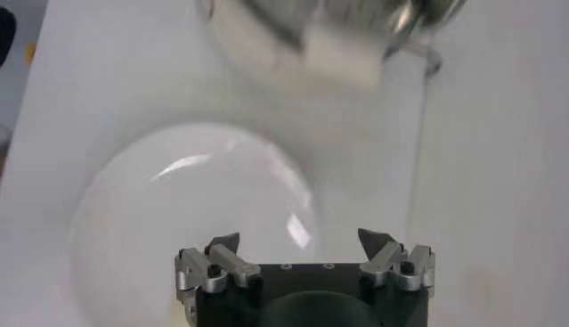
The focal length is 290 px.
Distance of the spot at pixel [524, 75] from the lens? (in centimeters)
It's roughly 62.4 cm from the lens.
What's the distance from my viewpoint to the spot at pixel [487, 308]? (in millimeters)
Somewhere near 481 mm.
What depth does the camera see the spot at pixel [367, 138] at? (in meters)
Its depth is about 0.497 m.
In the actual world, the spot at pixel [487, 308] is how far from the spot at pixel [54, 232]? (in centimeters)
Estimated: 64.5 cm.
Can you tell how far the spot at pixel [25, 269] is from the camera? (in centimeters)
Around 32.4 cm.
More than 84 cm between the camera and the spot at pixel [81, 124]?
nope
